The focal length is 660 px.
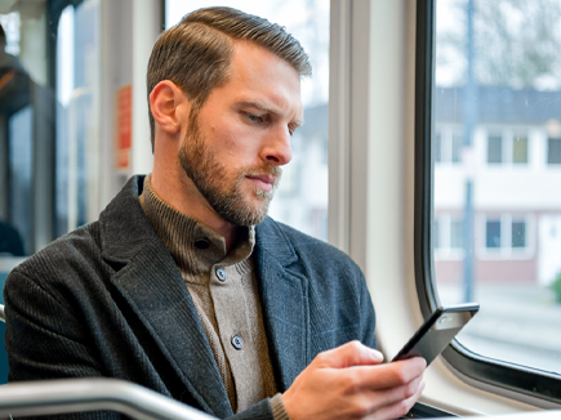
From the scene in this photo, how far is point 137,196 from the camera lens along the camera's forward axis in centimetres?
150

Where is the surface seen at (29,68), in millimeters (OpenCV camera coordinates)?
(-1170, -656, 3071)

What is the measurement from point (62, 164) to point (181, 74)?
1956 mm

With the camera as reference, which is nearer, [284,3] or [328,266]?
[328,266]

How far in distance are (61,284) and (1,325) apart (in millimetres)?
1741

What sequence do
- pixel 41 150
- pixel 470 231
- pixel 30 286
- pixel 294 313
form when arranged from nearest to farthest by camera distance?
pixel 30 286 < pixel 294 313 < pixel 470 231 < pixel 41 150

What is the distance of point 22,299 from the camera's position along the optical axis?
1242 mm

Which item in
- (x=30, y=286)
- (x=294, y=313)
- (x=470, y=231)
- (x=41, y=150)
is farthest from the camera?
(x=41, y=150)

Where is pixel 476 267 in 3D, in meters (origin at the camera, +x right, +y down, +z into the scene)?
(0.58, 0.17, 1.96)

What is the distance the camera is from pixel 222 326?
53.8 inches

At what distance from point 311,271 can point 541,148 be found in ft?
2.24

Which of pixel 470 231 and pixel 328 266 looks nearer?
pixel 328 266

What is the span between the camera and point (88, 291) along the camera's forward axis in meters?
1.28

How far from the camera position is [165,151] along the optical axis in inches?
60.5

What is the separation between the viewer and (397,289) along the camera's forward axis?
7.09 ft

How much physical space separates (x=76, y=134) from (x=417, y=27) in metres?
1.89

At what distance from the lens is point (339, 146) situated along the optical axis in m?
2.21

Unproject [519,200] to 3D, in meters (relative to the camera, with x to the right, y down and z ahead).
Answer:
(0.65, -0.03, 1.79)

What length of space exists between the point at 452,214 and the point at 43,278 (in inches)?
49.6

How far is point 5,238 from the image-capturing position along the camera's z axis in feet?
10.1

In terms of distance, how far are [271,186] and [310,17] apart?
3.78 ft

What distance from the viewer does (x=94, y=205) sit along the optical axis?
3.36 metres

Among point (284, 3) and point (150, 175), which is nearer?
point (150, 175)
